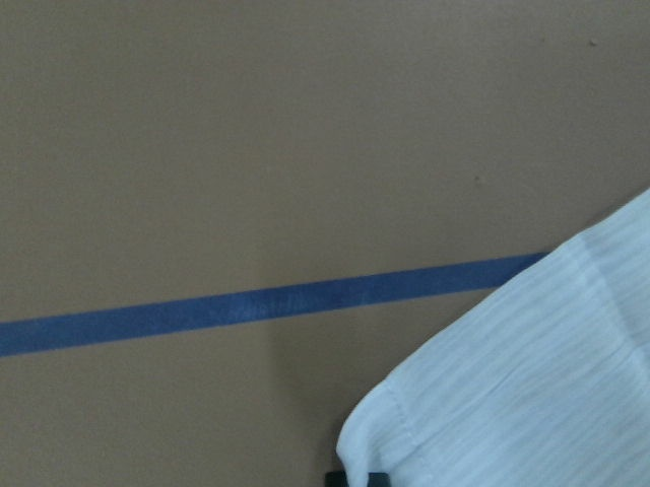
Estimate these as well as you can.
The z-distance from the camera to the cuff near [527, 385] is 6.6in.
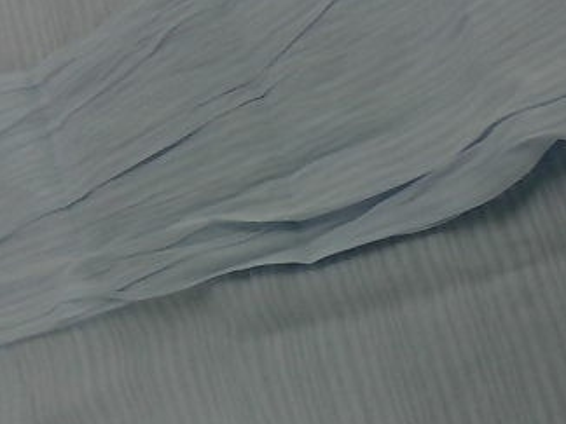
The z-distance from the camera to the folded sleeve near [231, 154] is 12.7in.
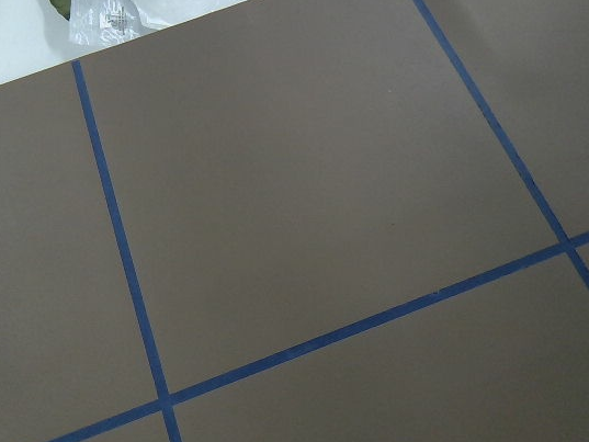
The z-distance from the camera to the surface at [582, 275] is 19.1in.
